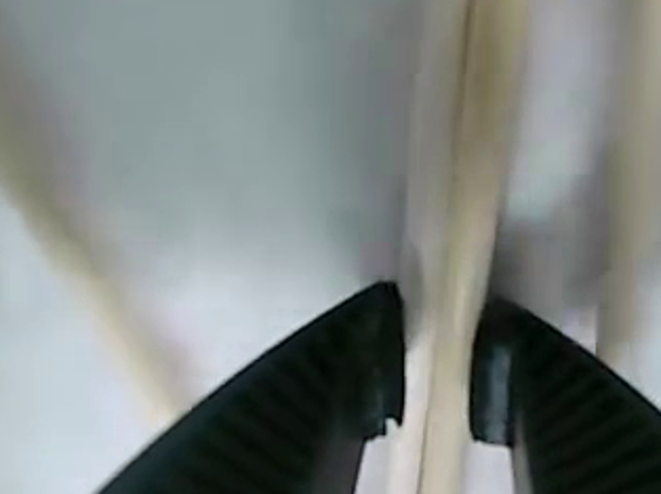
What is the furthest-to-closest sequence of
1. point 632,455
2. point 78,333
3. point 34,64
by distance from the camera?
1. point 78,333
2. point 34,64
3. point 632,455

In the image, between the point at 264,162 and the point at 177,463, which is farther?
the point at 264,162

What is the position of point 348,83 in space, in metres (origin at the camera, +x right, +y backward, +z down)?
(0.002, -0.115, -0.020)

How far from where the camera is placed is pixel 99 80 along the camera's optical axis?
12.2cm

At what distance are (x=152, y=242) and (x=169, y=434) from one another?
0.121ft

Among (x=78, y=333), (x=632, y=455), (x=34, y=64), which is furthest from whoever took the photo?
(x=78, y=333)

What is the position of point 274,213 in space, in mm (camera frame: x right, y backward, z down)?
(-7, -128, -4)

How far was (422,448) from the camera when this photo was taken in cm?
14.3

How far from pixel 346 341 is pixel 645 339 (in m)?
0.042

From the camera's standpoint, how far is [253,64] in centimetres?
11.7

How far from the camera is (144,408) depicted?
0.152 metres

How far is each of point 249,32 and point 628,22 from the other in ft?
0.146

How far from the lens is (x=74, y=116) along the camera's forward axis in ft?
0.414

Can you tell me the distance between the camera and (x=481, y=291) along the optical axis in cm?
12.7

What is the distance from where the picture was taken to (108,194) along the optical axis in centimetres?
13.2

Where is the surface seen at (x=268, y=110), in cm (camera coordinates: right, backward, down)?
(-0.8, -12.0, -1.7)

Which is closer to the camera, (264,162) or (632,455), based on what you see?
(632,455)

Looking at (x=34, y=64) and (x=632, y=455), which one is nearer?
(x=632, y=455)

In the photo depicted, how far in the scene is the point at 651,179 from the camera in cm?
11.4

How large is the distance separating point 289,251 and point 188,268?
15 millimetres

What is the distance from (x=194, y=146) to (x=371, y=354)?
0.115 feet

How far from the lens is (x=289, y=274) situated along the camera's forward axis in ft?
0.436

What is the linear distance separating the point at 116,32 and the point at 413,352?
0.186 ft
